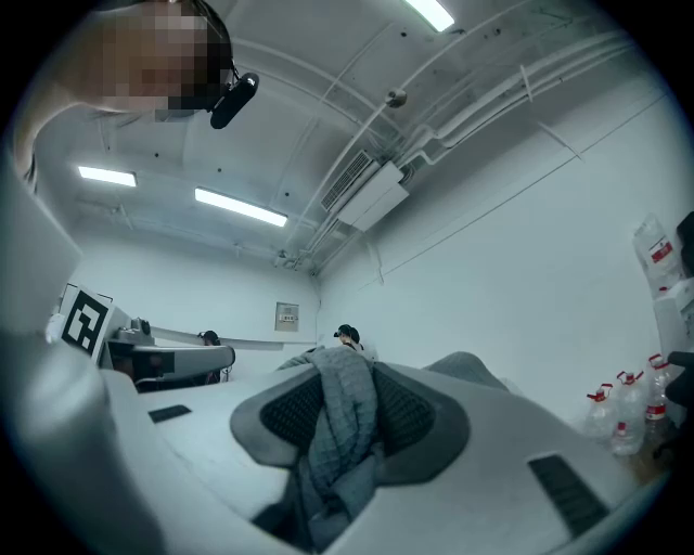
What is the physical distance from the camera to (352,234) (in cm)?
291.1

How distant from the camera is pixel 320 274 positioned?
13.109 ft

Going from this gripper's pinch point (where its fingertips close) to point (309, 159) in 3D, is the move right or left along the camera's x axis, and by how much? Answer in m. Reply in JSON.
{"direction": "left", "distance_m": 0.510}

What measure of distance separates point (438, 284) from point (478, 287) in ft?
1.393

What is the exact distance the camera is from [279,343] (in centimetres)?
306.0

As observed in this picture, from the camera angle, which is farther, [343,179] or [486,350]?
[343,179]

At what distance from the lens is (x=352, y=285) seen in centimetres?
289.5

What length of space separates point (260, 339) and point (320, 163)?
3.197m

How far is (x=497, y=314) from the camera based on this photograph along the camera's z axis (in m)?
1.117

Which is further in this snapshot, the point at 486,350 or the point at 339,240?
the point at 339,240

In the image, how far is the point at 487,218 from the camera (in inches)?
50.29

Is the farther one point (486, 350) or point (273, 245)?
point (273, 245)

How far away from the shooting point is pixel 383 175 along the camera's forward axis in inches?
66.65

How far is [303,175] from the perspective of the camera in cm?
217.8

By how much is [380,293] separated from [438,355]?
1141mm

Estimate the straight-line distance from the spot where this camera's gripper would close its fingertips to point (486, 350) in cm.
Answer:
170.8

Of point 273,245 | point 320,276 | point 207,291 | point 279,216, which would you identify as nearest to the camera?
point 279,216

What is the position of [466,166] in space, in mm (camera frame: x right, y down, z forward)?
(1471, -1399, 1481)

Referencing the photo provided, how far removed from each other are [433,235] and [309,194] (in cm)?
200.1

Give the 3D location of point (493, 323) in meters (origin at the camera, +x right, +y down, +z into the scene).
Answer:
(1.299, 0.374, 1.125)

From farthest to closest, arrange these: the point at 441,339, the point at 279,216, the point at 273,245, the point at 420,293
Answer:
the point at 273,245 > the point at 279,216 > the point at 420,293 > the point at 441,339

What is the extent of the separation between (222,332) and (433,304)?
3358 mm

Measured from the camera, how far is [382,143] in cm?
165.8

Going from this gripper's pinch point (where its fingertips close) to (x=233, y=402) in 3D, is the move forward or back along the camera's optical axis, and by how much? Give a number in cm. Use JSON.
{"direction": "back", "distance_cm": 5.3}

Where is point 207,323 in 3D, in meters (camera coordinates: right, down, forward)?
(-2.486, 0.765, 2.377)

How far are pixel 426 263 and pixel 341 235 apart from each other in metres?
1.795

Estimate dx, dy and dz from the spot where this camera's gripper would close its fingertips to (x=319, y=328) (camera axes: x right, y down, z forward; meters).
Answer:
(-0.586, 1.014, 3.419)
